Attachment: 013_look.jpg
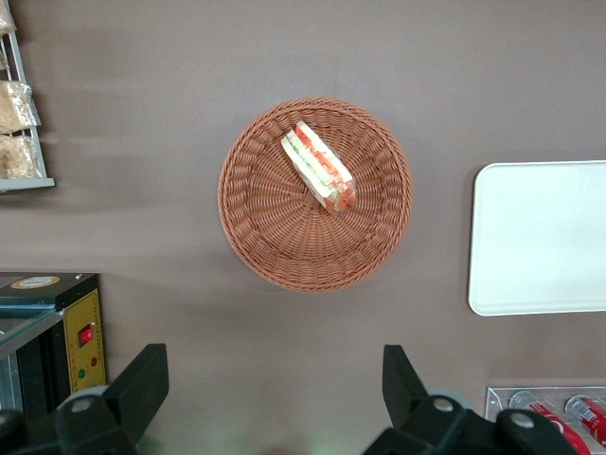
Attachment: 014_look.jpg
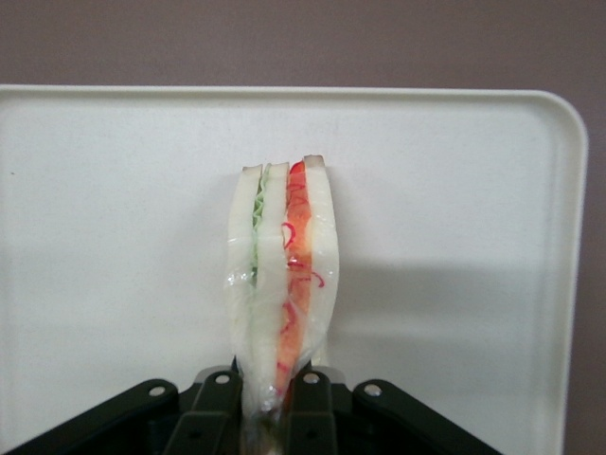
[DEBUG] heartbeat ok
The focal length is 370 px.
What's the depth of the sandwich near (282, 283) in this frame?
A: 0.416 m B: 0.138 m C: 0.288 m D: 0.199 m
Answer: B: 0.138 m
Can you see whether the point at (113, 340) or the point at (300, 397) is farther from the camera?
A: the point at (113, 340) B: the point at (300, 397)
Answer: A: the point at (113, 340)
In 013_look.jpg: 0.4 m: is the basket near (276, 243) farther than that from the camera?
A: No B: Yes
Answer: B: Yes
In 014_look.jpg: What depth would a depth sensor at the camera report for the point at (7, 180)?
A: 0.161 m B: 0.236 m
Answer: B: 0.236 m
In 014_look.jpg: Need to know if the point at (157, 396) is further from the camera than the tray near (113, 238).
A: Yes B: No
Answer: B: No
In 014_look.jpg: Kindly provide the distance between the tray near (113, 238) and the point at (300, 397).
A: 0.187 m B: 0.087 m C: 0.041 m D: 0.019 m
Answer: A: 0.187 m
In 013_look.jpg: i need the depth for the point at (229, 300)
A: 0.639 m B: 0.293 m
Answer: A: 0.639 m
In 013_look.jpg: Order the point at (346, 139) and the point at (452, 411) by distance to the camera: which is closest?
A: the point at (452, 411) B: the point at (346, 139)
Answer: A: the point at (452, 411)
